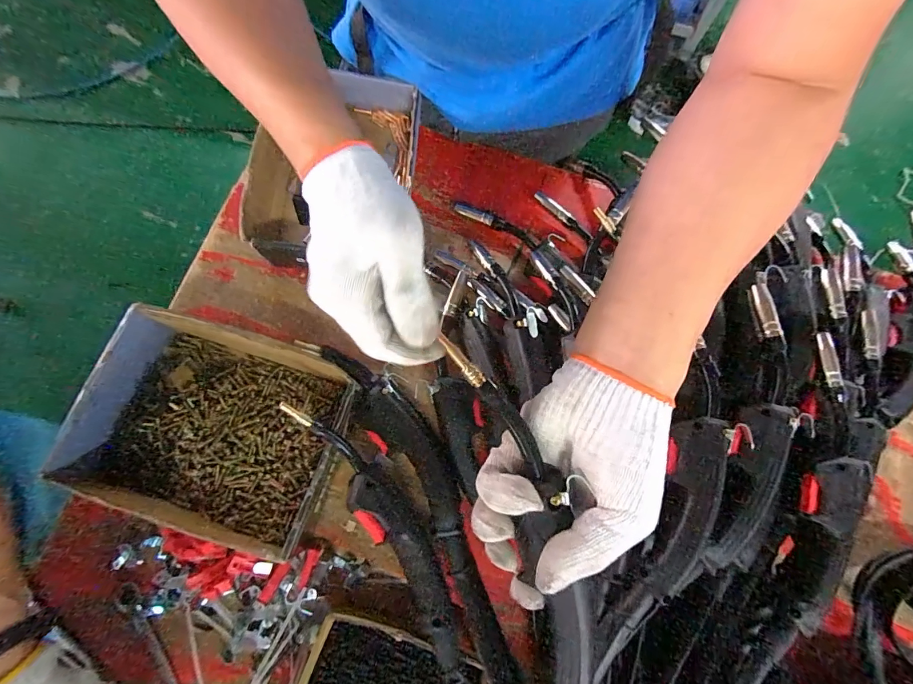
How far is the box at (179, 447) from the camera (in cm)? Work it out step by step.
Opposite edges: (81, 386), (332, 469)
Actual span ~ 27.2 cm
Span in pixels = sqrt((332 - 81)**2 + (469 - 386)**2) = 264 px
Focal length ~ 420 px
Depth = focal length * actual span / span in pixels = 420 * 27.2 / 264 = 43.3 cm
